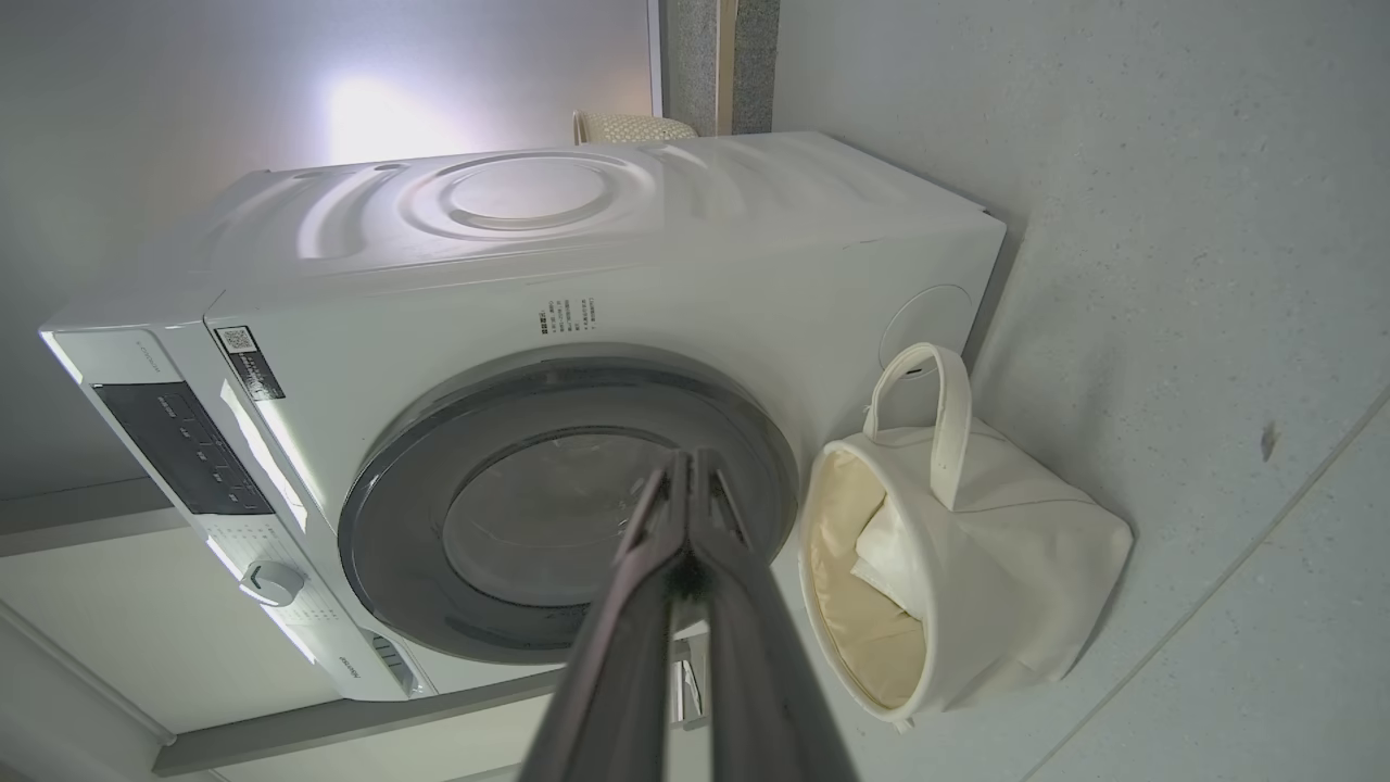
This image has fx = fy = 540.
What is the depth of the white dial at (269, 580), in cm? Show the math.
Real span ≈ 5.2 cm
Edge pixels: (247, 569), (295, 595)
Apparent span = √((295 - 247)² + (595 - 569)²) = 55 px
Distance from the camera = focal length × real span / apparent span = 540 × 5.2 / 55 = 51.1 cm
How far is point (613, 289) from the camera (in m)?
0.446
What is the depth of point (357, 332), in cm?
41.9
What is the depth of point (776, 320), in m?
0.493
